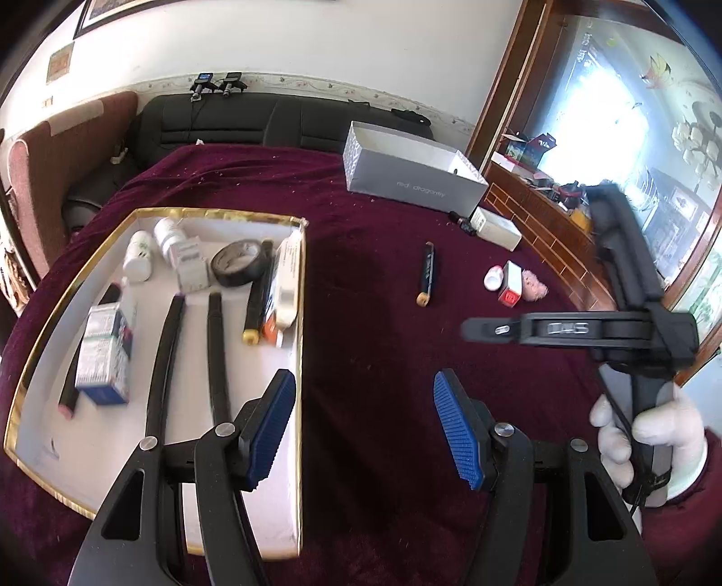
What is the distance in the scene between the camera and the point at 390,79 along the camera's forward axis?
4.183ft

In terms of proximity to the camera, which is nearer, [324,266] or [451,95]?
[324,266]

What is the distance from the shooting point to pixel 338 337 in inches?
9.89

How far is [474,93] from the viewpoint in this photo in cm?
137.0

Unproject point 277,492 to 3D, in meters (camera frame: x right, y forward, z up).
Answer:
(-0.054, 0.140, -0.119)

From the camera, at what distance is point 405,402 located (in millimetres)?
220

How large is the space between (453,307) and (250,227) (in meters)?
0.262

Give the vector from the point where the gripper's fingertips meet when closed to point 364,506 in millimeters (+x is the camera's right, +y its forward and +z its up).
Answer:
(2, 19, -100)

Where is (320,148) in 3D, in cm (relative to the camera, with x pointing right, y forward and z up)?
(-22.6, 129.8, 83.6)

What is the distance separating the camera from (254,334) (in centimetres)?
21.0

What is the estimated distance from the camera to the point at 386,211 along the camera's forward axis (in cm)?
48.1

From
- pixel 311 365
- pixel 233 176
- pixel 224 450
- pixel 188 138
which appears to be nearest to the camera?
pixel 224 450

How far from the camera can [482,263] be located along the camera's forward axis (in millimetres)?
447

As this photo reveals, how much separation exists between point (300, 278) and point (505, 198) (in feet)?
4.433

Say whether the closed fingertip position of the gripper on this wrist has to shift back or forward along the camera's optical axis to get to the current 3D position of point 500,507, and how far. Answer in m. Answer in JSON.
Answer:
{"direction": "back", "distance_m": 0.087}

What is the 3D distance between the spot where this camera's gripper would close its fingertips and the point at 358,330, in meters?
0.134

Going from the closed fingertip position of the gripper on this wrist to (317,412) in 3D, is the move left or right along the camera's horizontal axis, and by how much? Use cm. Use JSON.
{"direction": "left", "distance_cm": 3.3}

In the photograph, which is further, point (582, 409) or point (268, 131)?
point (268, 131)

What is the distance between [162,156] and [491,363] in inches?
64.41

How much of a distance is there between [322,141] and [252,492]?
5.000ft

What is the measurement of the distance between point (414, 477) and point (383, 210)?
42.6 centimetres

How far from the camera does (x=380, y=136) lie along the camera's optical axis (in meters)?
0.563

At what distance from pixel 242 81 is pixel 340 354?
1711 mm

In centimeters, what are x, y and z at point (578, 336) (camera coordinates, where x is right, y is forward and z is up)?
(11.3, 11.2, -1.6)

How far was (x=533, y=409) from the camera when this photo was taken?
0.245 m

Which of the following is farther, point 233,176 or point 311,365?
point 233,176

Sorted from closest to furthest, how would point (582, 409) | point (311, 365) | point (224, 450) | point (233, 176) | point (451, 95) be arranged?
1. point (224, 450)
2. point (311, 365)
3. point (582, 409)
4. point (233, 176)
5. point (451, 95)
